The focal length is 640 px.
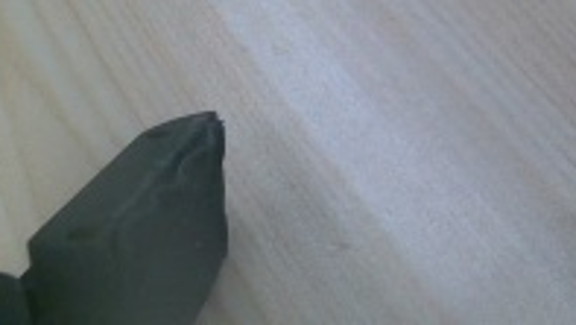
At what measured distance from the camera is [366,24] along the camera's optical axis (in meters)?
0.127

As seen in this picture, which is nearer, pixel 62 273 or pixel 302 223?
pixel 62 273

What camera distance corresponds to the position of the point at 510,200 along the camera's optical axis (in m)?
0.107

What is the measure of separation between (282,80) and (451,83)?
0.108 feet

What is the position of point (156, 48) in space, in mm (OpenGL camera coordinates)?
(-26, 23, -132)

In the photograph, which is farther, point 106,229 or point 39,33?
point 39,33

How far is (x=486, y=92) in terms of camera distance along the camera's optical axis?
11.6cm

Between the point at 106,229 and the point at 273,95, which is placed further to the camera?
the point at 273,95

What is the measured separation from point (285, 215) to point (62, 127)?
4.6 cm

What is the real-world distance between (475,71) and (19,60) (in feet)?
0.297

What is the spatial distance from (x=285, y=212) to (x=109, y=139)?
37 millimetres

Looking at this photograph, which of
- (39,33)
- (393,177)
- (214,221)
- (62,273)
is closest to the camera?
(62,273)

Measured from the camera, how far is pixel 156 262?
7.7 cm

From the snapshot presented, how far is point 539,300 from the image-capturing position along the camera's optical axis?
0.327 ft

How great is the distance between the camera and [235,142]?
120mm

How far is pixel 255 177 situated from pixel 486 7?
58 millimetres

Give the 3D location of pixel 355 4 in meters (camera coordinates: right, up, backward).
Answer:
(0.014, 0.033, -0.129)

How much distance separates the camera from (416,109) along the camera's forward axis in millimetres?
117

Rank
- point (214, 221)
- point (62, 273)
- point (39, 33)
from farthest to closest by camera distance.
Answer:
1. point (39, 33)
2. point (214, 221)
3. point (62, 273)

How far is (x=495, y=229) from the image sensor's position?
0.106m

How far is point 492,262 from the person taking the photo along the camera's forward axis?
10.3cm

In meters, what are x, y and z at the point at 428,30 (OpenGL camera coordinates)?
(0.028, 0.027, -0.124)

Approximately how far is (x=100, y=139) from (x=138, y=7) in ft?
0.100
